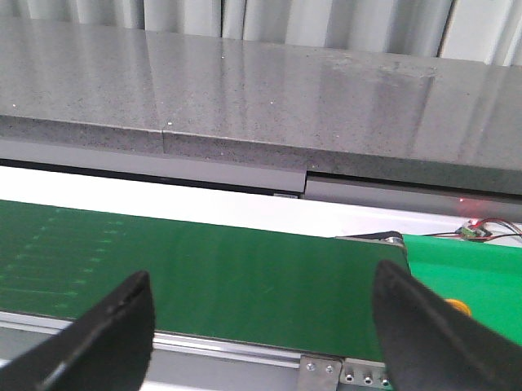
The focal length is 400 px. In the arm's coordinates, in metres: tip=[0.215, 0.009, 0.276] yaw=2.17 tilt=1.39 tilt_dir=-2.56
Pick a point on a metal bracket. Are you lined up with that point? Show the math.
Metal bracket: pixel (320, 372)
Where the gripper would land if it went straight down: below the image
Offset right in the image ~ 0.066 m
Offset up in the image ~ 0.127 m
Image right, in the arm's axes = (cos(yaw), sin(yaw)) = (cos(2.17), sin(2.17)) = (-0.564, 0.826)
Image up, in the arm's axes = (-sin(yaw), cos(yaw)) = (-0.826, -0.564)
Move = offset right * image right + offset up * image up = 0.066 * (-0.564, 0.826) + 0.127 * (-0.826, -0.564) = (-0.142, -0.017) m
Target = tip + move = (0.215, 0.009) + (-0.142, -0.017) = (0.073, -0.008) m
Distance to move = sqrt((-0.142)**2 + (-0.017)**2) = 0.143 m
Lined up (within 0.02 m)? 0.143 >= 0.02, so no
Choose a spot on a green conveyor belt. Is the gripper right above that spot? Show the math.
Green conveyor belt: pixel (238, 284)
Where the gripper would land if it went straight down: below the image
Offset right in the image ~ -0.006 m
Offset up in the image ~ 0.202 m
Image right, in the arm's axes = (cos(yaw), sin(yaw)) = (cos(2.17), sin(2.17)) = (-0.564, 0.826)
Image up, in the arm's axes = (-sin(yaw), cos(yaw)) = (-0.826, -0.564)
Move = offset right * image right + offset up * image up = -0.006 * (-0.564, 0.826) + 0.202 * (-0.826, -0.564) = (-0.163, -0.119) m
Target = tip + move = (0.215, 0.009) + (-0.163, -0.119) = (0.052, -0.110) m
Distance to move = sqrt((-0.163)**2 + (-0.119)**2) = 0.202 m
Lined up (within 0.02 m)? 0.202 >= 0.02, so no
